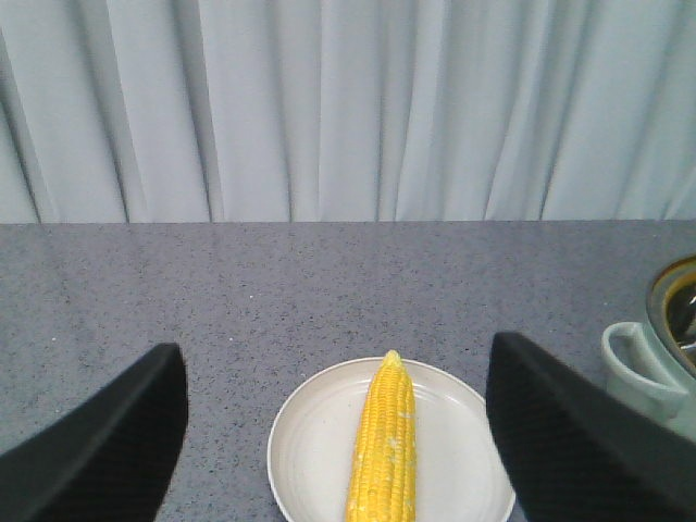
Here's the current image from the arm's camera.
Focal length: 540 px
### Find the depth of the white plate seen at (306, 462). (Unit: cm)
44 centimeters

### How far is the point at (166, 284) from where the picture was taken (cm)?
66 centimeters

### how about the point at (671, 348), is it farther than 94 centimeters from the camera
no

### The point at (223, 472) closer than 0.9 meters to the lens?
yes

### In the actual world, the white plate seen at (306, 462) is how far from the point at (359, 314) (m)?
0.20 meters

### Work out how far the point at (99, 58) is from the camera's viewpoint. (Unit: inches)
27 inches

